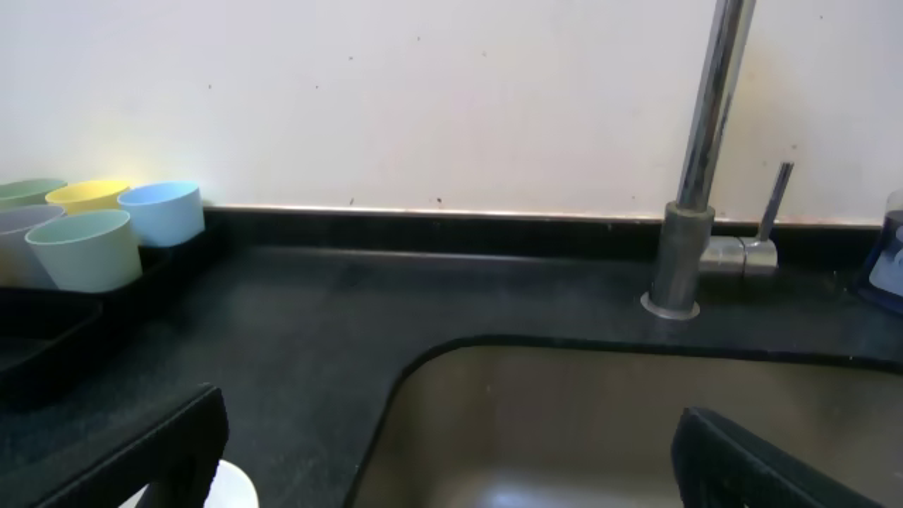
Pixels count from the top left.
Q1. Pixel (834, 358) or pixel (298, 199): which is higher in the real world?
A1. Pixel (298, 199).

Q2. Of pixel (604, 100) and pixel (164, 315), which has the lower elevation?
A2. Pixel (164, 315).

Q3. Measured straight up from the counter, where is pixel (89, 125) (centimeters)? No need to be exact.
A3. 14 cm.

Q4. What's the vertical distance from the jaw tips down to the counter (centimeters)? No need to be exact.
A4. 17 cm.

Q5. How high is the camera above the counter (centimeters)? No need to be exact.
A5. 24 cm.

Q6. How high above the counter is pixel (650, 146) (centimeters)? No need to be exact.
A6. 12 cm.

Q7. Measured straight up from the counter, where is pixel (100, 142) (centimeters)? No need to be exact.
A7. 12 cm.

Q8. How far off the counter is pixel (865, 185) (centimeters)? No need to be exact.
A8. 8 cm.

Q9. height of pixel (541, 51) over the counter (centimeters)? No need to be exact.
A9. 21 cm.

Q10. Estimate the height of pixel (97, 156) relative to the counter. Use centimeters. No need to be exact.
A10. 10 cm.

